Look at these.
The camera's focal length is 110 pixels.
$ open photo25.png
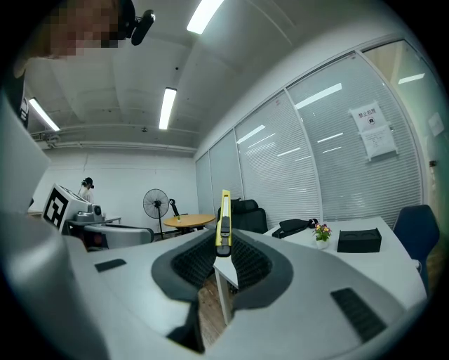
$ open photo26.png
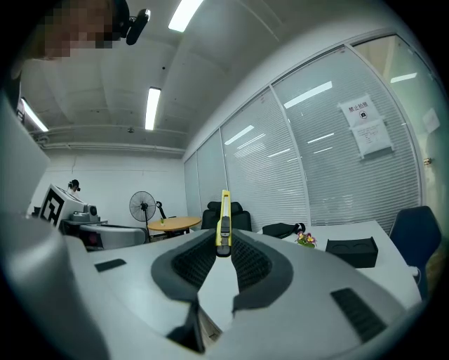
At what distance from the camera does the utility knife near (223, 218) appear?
0.127 m
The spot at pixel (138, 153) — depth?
2.801 m
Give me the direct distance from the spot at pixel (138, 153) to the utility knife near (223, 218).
3.920 m
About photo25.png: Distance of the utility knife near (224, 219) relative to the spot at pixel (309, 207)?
1.185 m
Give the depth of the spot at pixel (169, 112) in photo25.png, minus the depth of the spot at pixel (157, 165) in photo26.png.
-1.284 m
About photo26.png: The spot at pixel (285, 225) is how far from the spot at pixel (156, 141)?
3.993 m
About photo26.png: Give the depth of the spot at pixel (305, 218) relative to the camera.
0.790 m
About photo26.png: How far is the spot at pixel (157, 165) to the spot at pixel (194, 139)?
1.512 m
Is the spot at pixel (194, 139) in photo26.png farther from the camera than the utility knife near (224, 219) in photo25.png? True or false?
true
